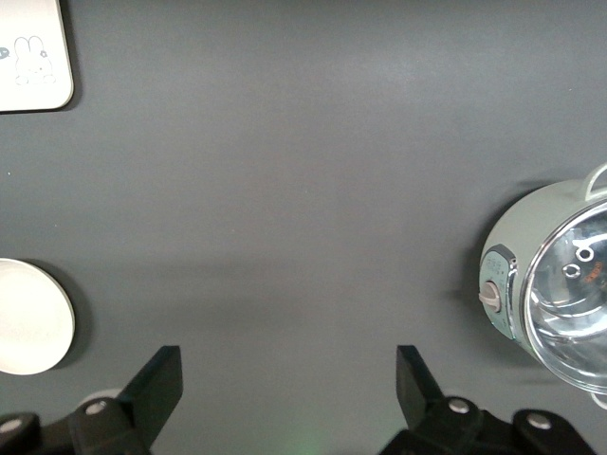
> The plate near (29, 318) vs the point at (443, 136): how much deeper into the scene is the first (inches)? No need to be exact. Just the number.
3
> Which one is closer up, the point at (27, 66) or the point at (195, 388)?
point at (27, 66)
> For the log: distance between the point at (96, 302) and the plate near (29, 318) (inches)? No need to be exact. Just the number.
5
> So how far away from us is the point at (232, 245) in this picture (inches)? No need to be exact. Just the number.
22
